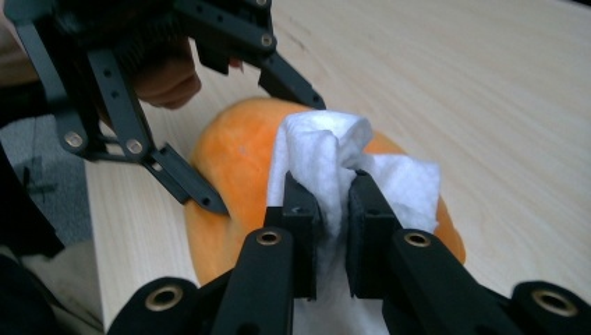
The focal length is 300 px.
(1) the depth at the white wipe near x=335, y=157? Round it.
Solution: Around 9 centimetres.
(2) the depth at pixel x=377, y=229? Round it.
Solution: Around 7 centimetres.
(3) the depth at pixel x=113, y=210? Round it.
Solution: Around 24 centimetres.
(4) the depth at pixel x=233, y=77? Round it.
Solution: Around 34 centimetres.
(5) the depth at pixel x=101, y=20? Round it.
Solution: Around 12 centimetres.
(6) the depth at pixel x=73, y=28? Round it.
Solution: Around 12 centimetres.
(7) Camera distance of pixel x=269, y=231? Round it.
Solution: That's 7 centimetres.
